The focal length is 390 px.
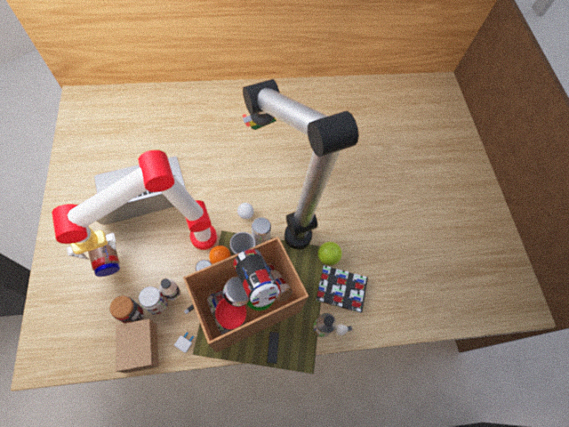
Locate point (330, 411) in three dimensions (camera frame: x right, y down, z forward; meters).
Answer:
(0.215, 0.929, 1.811)

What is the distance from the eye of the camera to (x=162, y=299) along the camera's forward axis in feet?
3.928

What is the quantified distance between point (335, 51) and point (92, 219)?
47.26 inches

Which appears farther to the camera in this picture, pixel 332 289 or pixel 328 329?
pixel 332 289

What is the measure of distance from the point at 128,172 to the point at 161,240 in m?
0.313

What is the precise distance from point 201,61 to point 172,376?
143.6 centimetres

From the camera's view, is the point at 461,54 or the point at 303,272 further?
the point at 461,54

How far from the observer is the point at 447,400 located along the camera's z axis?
1.865m

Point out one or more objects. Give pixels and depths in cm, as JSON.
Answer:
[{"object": "bottle", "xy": [170, 289], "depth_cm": 119.4}, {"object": "can", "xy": [260, 229], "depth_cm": 127.7}, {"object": "box", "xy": [342, 289], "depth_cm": 131.3}]

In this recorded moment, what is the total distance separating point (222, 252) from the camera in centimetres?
129.4

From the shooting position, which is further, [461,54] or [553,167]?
[461,54]

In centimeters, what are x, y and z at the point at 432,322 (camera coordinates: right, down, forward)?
(50.1, 36.9, 130.5)

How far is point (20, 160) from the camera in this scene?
7.469ft

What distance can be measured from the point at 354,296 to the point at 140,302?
68.5 cm

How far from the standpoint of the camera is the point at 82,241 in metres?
1.021

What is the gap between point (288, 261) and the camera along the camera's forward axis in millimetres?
1137

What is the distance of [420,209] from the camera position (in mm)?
1492

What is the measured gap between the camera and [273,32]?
1.515 meters
